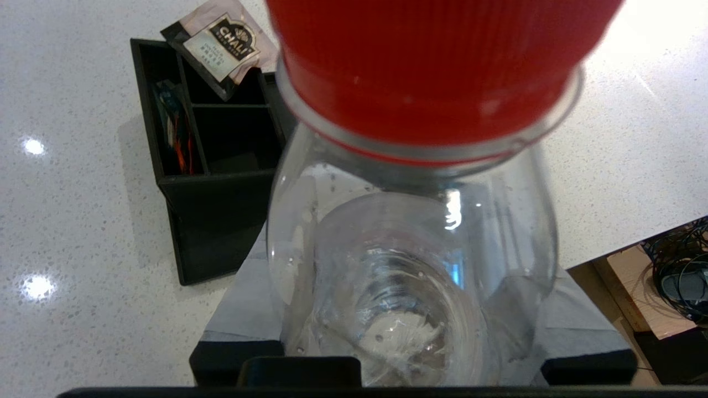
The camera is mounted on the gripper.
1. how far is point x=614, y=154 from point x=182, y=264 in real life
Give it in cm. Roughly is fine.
The distance is about 62cm.
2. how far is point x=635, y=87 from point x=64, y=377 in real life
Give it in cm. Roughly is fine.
The distance is about 88cm.
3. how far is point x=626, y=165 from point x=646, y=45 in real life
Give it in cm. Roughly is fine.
The distance is about 32cm.
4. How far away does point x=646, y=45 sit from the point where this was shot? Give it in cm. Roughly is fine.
Maybe 69cm.
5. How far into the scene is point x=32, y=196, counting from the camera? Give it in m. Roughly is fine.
About 0.36m.
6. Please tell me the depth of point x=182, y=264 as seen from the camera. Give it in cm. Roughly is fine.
About 35cm.
